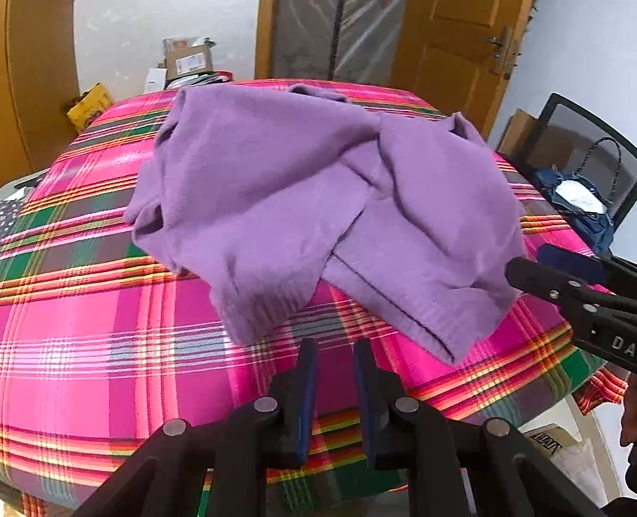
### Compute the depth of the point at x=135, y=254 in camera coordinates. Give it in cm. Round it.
Approx. 21 cm

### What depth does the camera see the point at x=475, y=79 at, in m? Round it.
Approx. 0.83 m

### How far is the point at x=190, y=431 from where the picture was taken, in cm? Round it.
Approx. 7 cm

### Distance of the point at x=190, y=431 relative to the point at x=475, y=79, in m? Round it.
Approx. 1.19 m

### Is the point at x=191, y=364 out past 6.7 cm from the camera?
Yes

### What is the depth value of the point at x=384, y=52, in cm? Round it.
Approx. 150 cm

